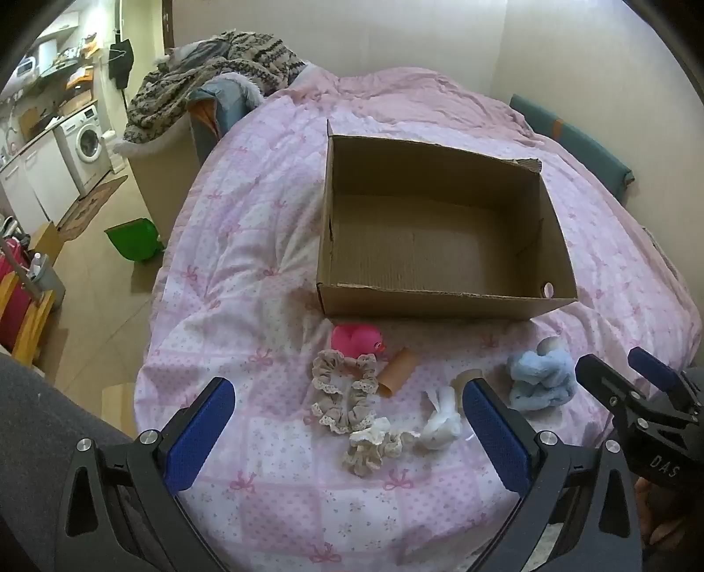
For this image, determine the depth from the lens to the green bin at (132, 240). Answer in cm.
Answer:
83.6 centimetres
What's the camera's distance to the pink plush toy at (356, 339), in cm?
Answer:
24.4 centimetres
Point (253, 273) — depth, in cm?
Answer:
32.6 centimetres
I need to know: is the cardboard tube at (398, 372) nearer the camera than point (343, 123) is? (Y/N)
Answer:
Y
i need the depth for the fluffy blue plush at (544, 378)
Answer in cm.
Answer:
19.6 centimetres
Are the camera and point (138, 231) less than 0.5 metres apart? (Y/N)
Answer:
N
